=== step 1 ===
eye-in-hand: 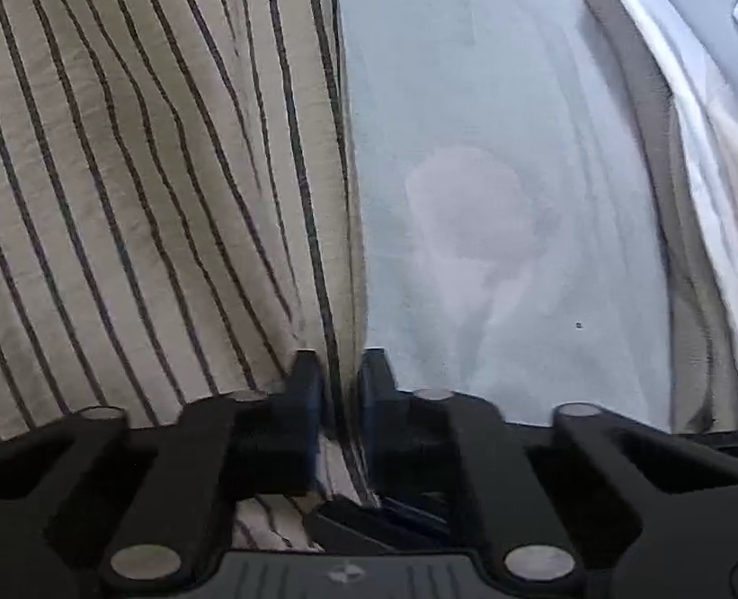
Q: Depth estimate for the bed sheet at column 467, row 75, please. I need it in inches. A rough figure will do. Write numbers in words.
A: ten inches
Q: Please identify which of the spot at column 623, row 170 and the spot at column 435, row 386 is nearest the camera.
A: the spot at column 435, row 386
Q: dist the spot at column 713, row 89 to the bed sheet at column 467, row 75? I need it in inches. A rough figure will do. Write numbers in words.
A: four inches
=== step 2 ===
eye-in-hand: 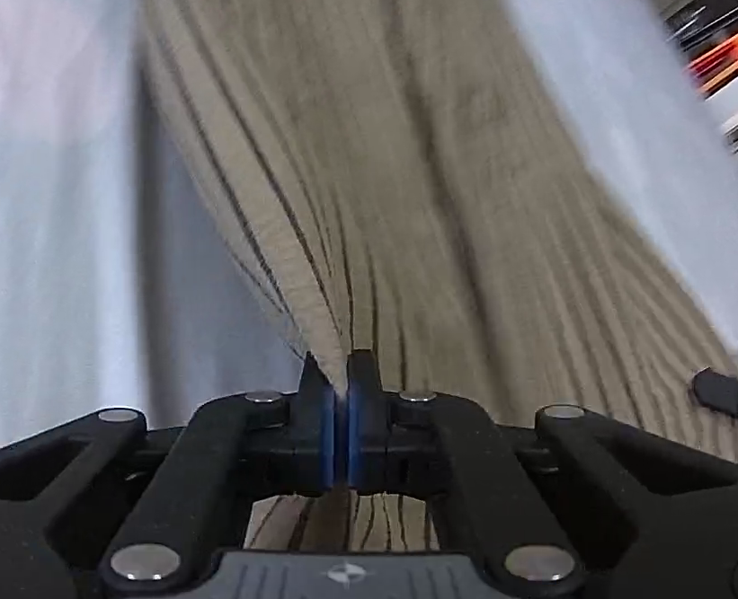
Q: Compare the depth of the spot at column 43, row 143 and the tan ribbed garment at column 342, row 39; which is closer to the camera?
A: the spot at column 43, row 143
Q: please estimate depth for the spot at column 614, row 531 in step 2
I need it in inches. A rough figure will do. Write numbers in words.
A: three inches
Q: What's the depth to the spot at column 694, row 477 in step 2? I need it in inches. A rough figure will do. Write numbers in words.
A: three inches
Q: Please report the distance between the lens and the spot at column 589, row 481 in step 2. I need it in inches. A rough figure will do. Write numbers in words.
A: three inches
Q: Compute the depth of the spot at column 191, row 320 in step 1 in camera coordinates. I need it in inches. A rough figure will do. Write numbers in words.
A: seven inches
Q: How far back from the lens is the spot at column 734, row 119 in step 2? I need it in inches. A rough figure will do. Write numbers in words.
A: one hundred two inches
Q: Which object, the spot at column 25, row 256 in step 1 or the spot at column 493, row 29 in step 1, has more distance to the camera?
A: the spot at column 493, row 29 in step 1
